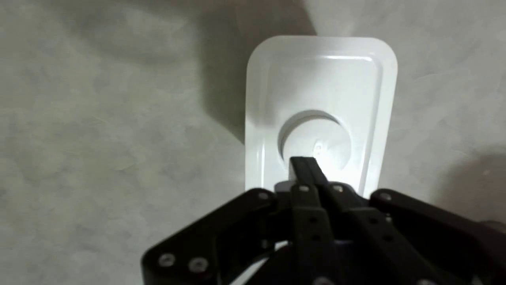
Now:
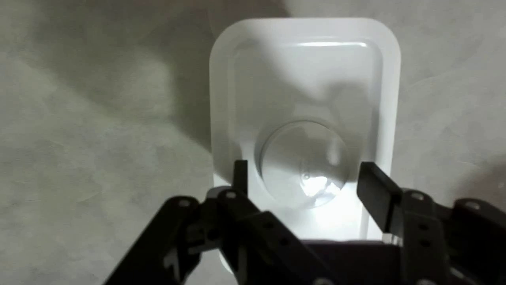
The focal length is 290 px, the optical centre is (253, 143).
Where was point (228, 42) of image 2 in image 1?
[262, 55]
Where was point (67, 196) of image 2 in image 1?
[107, 165]
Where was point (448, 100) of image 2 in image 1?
[445, 95]
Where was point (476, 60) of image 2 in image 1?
[474, 60]
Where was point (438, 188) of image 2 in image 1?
[431, 172]
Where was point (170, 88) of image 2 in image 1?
[199, 76]
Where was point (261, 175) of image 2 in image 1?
[281, 159]
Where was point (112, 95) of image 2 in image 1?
[148, 80]
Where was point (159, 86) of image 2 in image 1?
[189, 73]
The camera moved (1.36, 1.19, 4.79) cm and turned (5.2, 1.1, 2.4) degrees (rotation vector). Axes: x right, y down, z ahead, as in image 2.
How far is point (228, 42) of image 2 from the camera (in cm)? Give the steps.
Match in image 1: (262, 55)
Lens distortion: small
With the camera's turn undone = (262, 55) rotated by (-5.2, -1.1, -2.4) degrees = (253, 83)
Shift in y = 83 - 42 = 41 px
Pixels from centre = 83 - 143 = -60 px
Depth = (focal length * move down - pixels from centre * move ahead) / shift = (290 * 1.19 - (-60) * 4.79) / 41 = (345.1 - (-287.4)) / 41 = 632.5 / 41 = 15.4 cm
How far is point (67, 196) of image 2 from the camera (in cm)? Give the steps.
Match in image 1: (107, 165)
Lens distortion: small
With the camera's turn undone = (107, 165) rotated by (-5.2, -1.1, -2.4) degrees = (100, 198)
Shift in x = 100 - 67 = 33 px
Pixels from centre = 100 - 253 = -153 px
Depth = (focal length * move right - pixels from centre * move ahead) / shift = (290 * 1.36 - (-153) * 4.79) / 33 = (394.4 - (-732.87)) / 33 = 1127.27 / 33 = 34.2 cm
